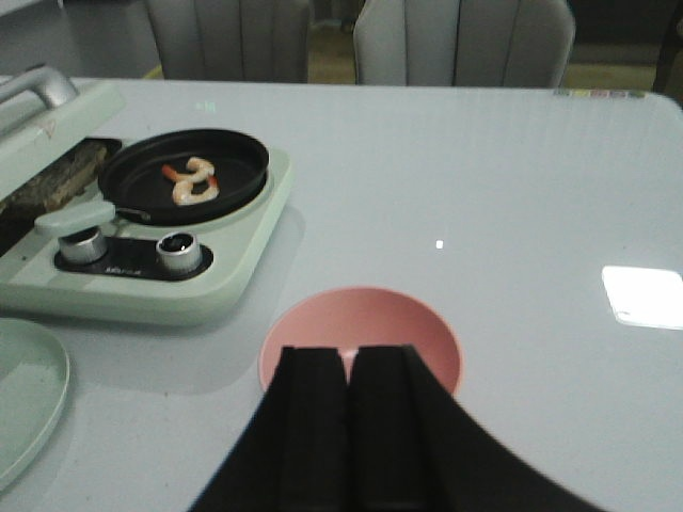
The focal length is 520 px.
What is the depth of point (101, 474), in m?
0.350
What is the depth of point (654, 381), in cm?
39.7
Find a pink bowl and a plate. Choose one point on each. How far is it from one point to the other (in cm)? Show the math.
Pink bowl: at (347, 319), depth ≈ 41.1 cm
Plate: at (34, 360), depth ≈ 42.6 cm
Difference in the image plane ≈ 25.3 cm
Depth difference = 42.6 − 41.1 = 1.5 cm
Straight-line distance = √(difference in the image plane² + depth difference²) = √(25.3² + 1.5²) = 25.3 cm
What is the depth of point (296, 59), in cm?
149.8
